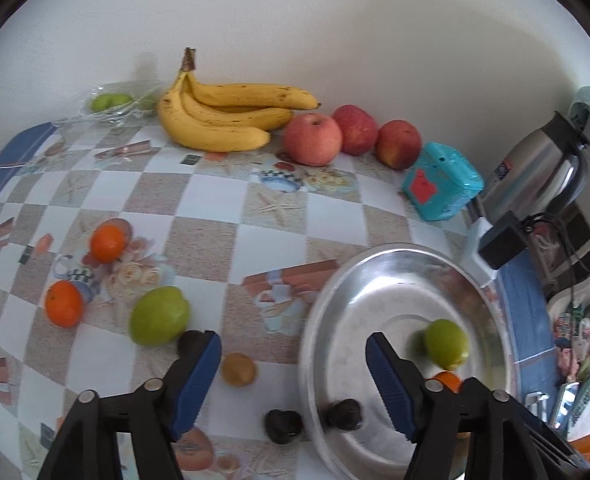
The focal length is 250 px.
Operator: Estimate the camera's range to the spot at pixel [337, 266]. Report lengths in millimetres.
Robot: approximately 236 mm
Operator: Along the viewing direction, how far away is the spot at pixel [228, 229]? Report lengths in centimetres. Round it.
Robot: approximately 23 cm
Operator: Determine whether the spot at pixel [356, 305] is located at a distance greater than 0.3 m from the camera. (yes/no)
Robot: no
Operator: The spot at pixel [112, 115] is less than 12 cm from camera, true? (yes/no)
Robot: no
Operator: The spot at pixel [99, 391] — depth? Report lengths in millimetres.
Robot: approximately 124 mm
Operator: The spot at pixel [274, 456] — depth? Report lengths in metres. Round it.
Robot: approximately 0.13 m
